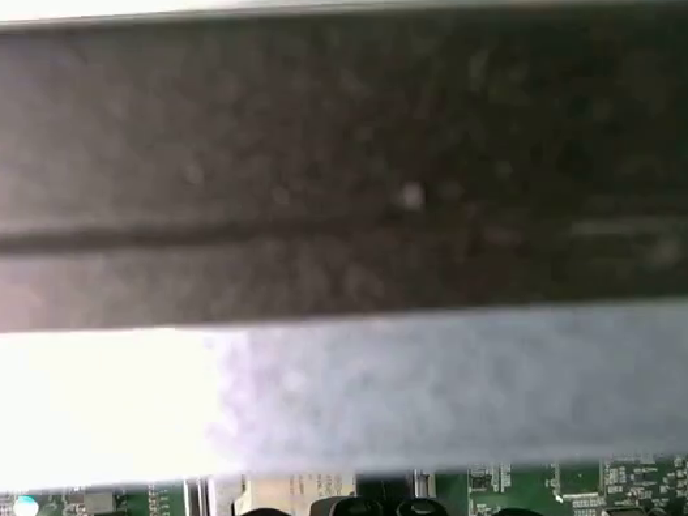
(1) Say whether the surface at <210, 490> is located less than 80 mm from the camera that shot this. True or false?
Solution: False
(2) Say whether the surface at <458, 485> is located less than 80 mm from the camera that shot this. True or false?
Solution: False
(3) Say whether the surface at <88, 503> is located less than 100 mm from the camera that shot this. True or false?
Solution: False
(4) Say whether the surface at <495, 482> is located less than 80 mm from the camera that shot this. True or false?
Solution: False
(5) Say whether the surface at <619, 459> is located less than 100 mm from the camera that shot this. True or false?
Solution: False
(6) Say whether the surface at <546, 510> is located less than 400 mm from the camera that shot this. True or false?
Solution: True
